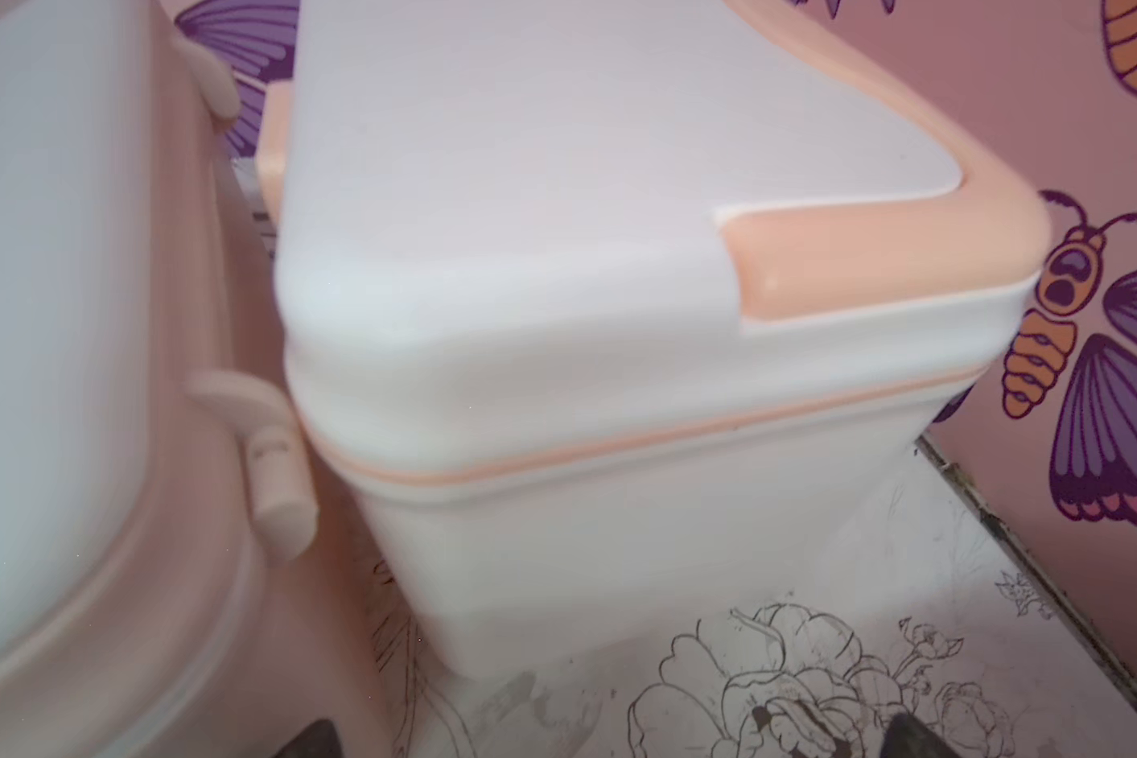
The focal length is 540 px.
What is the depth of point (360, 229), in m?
0.082
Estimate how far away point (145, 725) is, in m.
0.067
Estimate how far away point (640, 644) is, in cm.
20.6
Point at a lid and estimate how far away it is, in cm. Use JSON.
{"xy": [610, 224], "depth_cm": 9.0}
